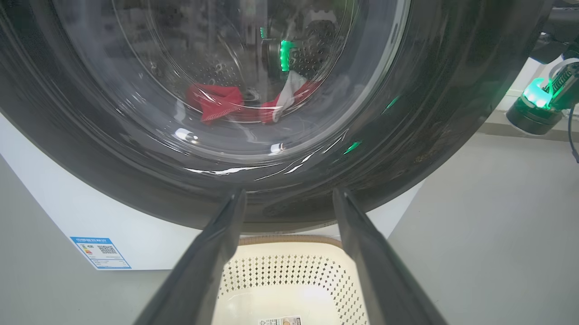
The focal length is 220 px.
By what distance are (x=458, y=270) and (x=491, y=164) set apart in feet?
2.514

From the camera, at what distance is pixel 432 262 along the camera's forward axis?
1.874ft

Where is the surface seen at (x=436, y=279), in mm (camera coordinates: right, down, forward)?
(359, 259, 530)

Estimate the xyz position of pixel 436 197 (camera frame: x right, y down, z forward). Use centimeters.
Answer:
(52.8, 8.4, 78.5)

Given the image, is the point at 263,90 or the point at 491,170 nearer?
the point at 263,90

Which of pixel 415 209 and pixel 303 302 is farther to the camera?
pixel 415 209

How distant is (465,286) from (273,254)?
486mm

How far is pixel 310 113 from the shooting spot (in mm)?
322

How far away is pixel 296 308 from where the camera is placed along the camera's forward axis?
0.450 metres

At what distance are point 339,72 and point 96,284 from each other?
0.625 m

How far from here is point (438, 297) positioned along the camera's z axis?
0.495 m

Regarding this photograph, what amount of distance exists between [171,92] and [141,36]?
0.246ft

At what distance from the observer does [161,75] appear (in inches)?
12.06

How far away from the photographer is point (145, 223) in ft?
1.180

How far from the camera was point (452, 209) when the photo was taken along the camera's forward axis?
2.446 ft

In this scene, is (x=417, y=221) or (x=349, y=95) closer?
(x=349, y=95)

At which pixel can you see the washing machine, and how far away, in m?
(68, 212), 0.329 m

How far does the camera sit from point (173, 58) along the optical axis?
0.303m

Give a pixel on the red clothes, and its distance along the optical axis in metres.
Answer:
[213,102], 0.329 metres
